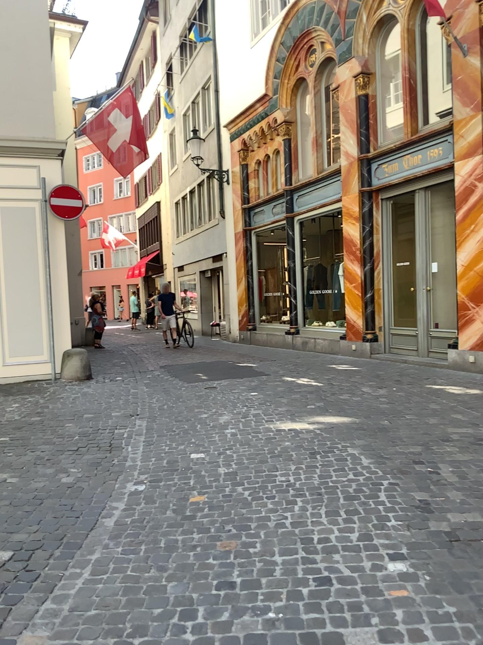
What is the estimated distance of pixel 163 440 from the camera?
473 centimetres

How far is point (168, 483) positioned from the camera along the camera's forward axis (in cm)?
372

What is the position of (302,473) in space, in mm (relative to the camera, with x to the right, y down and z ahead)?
(418, 1075, 3766)

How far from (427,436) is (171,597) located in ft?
9.35

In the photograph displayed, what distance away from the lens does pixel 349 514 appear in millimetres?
3064

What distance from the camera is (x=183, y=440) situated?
471 centimetres

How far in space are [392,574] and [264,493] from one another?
1153 millimetres

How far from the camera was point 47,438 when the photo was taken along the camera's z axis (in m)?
4.93

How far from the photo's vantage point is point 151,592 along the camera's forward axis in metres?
2.40

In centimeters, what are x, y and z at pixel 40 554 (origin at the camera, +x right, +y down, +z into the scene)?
(-107, 123, 282)

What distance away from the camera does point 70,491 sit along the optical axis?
12.0 ft

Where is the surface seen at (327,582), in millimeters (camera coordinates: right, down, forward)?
(377, 1163, 2385)

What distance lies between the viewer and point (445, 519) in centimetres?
295

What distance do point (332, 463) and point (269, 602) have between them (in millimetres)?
1773

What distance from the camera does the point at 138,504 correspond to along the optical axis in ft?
11.2
